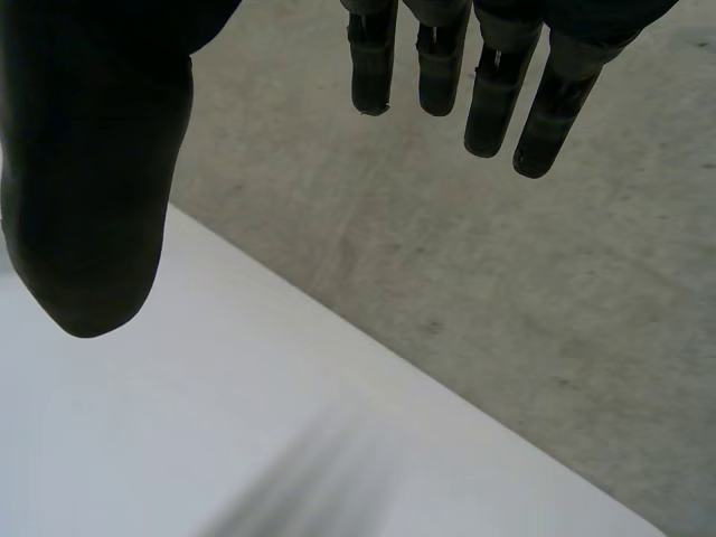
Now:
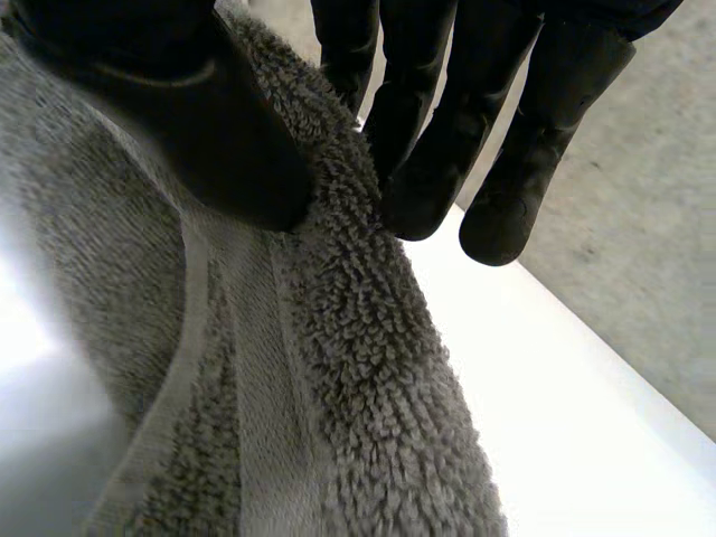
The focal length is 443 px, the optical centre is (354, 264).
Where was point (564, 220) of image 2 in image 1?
[408, 301]
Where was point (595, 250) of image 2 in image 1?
[438, 322]
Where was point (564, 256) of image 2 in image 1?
[416, 332]
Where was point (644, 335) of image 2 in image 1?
[494, 387]
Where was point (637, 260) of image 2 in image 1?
[472, 325]
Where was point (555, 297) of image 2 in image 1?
[417, 368]
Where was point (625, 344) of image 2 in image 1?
[482, 398]
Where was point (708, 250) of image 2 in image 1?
[520, 307]
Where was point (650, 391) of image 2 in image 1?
[507, 437]
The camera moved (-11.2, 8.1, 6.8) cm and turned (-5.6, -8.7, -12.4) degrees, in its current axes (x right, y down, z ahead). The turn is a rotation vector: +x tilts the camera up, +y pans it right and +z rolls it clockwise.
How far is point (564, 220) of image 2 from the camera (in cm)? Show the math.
Same point in image 1: (408, 301)
Lens distortion: small
Corrected for the turn = (408, 301) rotated by (5.6, 8.7, 12.4) degrees = (472, 277)
Disparity in x = 472 - 564 = -92 px
Pixels from centre = 472 - 354 = 118 px
Depth = (focal length * move right - pixels from centre * move ahead) / disparity = (443 * (-11.2) - 118 * 6.8) / (-92) = (-4961.6 - 802.4) / (-92) = -5764 / (-92) = 62.7 cm
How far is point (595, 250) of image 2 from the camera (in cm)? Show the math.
Same point in image 1: (438, 322)
Lens distortion: small
Corrected for the turn = (438, 322) rotated by (5.6, 8.7, 12.4) degrees = (498, 305)
Disparity in x = 498 - 595 = -97 px
Pixels from centre = 498 - 354 = 144 px
Depth = (focal length * move right - pixels from centre * move ahead) / disparity = (443 * (-11.2) - 144 * 6.8) / (-97) = (-4961.6 - 979.2) / (-97) = -5940.8 / (-97) = 61.2 cm
